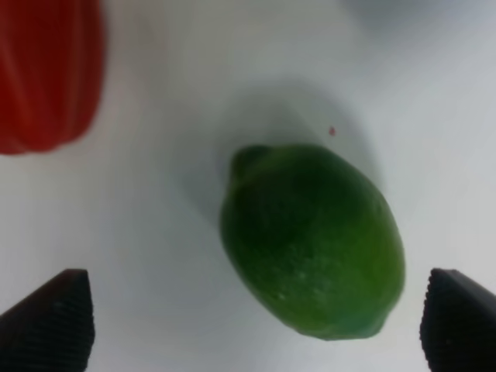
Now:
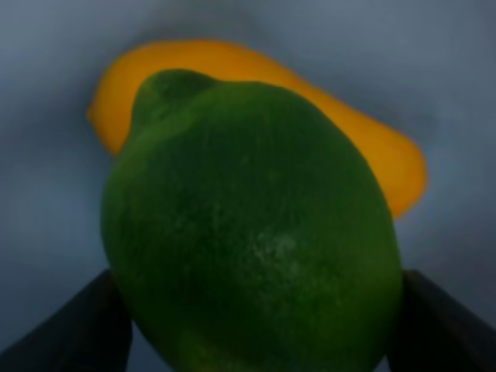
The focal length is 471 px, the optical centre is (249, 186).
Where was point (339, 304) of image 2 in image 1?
moved
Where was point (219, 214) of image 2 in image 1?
moved
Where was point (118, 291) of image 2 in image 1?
on the gripper
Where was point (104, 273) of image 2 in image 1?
on the gripper
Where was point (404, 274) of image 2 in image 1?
on the gripper
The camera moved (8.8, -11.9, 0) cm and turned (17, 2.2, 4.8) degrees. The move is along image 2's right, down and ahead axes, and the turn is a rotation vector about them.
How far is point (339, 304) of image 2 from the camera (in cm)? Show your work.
Same point in image 1: it moved, so can't triangulate
Estimated depth ~ 9.0 cm
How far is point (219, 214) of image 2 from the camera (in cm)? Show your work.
Same point in image 1: it moved, so can't triangulate
Estimated depth ~ 8.8 cm
